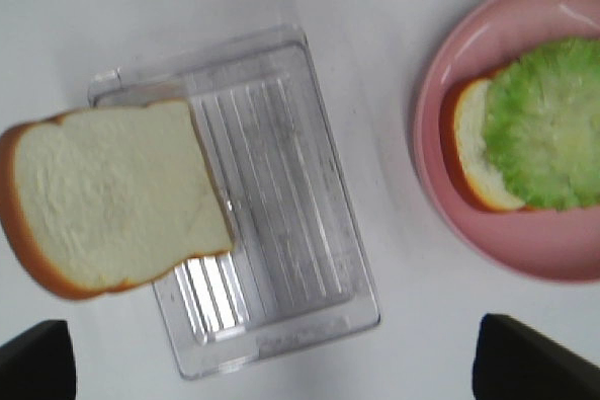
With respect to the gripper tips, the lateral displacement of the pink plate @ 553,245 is 8 inches right.
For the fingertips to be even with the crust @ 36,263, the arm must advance 4 inches.
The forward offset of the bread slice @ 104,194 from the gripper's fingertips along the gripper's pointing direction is 6 inches.
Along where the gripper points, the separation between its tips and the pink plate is 9 inches.
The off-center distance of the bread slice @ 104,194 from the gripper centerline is 3 inches left.
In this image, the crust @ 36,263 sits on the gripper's left.
